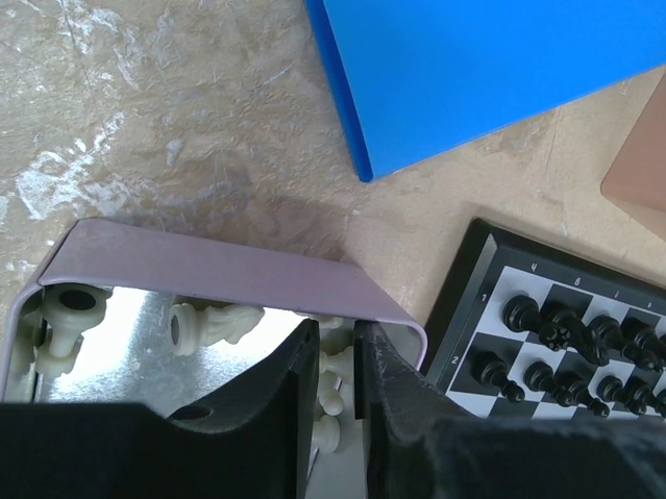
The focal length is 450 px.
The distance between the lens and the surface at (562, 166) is 20.2 cm.
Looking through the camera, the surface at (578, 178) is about 20.8 cm away.
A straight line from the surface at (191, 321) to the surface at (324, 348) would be 5.7 cm long.
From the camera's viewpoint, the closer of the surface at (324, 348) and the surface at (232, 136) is the surface at (232, 136).
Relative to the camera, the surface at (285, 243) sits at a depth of 17.2 cm.
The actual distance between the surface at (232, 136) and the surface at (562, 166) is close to 14.9 cm.
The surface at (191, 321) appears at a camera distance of 15.3 cm.
